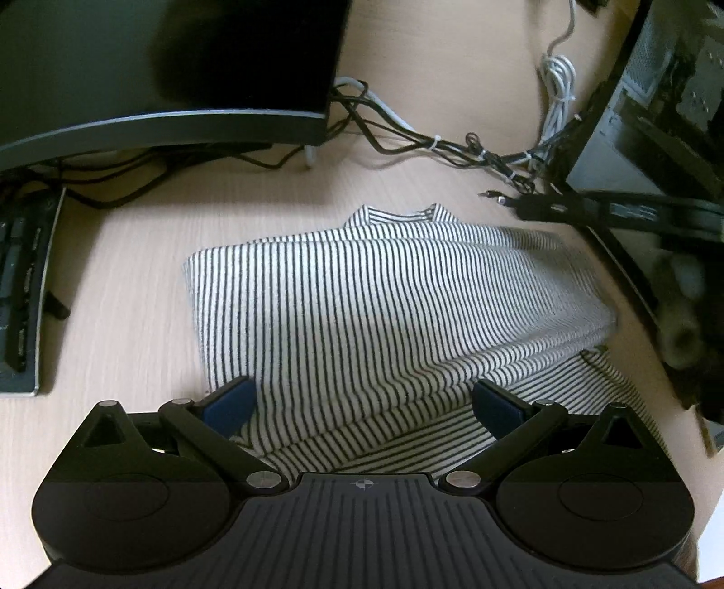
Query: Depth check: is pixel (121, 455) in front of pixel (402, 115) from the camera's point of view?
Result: Yep
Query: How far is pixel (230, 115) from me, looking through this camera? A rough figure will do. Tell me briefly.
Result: About 127 millimetres from the camera.
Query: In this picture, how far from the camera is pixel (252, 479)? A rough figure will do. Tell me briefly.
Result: Estimated at 61 millimetres.
